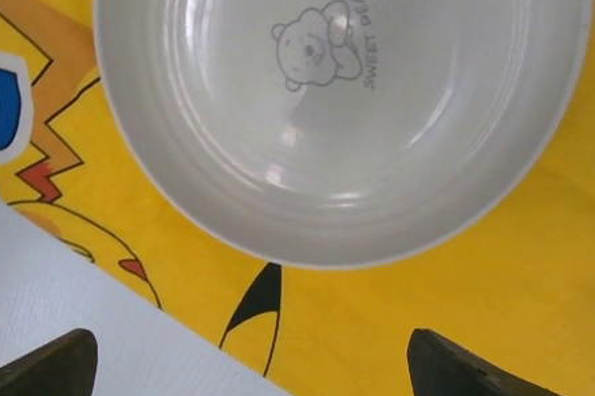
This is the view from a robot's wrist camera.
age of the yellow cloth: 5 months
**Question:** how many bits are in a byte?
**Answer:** eight bits

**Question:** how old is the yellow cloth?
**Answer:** 5 months

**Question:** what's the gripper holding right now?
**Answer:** nothing

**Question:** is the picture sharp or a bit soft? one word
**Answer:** soft

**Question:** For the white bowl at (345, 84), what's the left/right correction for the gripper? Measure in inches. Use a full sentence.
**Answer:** The sideways correction needed to align the end effector with the white bowl at (345, 84) is 1.6 in right.

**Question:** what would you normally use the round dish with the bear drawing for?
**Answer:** it's normally used for holding or serving food.

